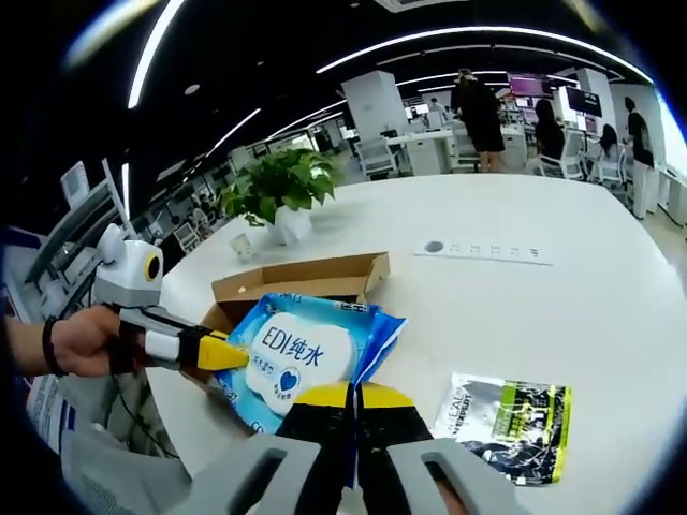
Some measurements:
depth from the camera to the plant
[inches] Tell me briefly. Roughly 23 inches from the viewpoint.
